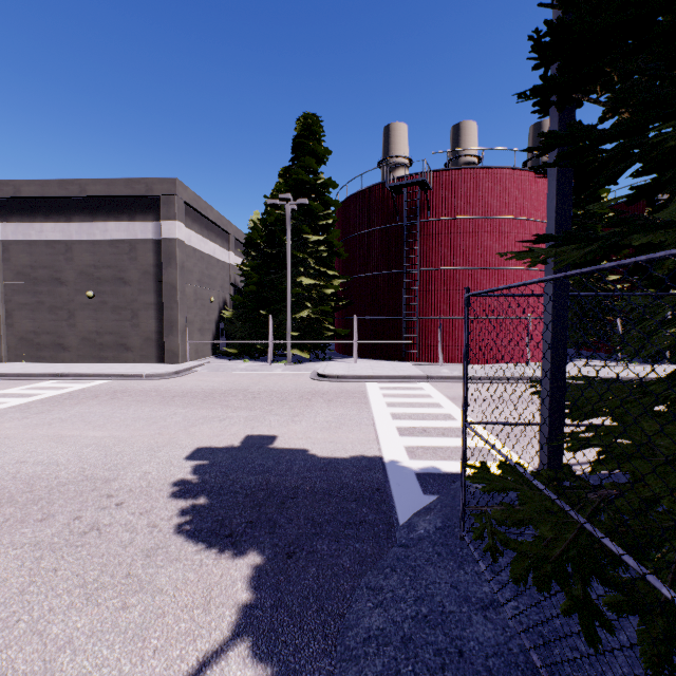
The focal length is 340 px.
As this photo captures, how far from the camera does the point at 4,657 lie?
9.51ft

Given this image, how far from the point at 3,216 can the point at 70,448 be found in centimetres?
2154

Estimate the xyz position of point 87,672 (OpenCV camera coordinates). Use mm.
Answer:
(-2060, 2745, 2775)

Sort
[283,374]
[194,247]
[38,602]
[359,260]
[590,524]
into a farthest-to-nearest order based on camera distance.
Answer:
1. [359,260]
2. [194,247]
3. [283,374]
4. [38,602]
5. [590,524]

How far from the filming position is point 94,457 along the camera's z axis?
23.3 feet

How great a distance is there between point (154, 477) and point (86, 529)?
1.54 metres

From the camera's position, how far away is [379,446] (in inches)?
306

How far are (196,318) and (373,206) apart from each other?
1442 centimetres

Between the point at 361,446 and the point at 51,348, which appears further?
the point at 51,348

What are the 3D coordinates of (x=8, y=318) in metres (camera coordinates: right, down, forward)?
(-20.24, -1.20, 20.80)

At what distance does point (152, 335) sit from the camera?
67.3 ft

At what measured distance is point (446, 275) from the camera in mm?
21453

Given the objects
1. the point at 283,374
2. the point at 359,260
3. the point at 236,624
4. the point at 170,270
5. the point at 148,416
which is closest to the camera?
the point at 236,624

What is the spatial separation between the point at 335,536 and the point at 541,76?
559 cm

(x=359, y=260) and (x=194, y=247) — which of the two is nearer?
(x=194, y=247)

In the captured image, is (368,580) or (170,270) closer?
(368,580)

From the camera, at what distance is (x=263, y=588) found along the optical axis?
11.9 ft

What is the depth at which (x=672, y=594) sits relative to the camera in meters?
1.56

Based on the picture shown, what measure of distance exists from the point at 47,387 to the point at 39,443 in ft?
28.5

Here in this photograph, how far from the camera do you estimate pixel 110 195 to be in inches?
784

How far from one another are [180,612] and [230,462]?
3604mm

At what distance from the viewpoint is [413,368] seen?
1858 centimetres

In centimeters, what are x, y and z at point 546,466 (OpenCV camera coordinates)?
(232, 142, 375)
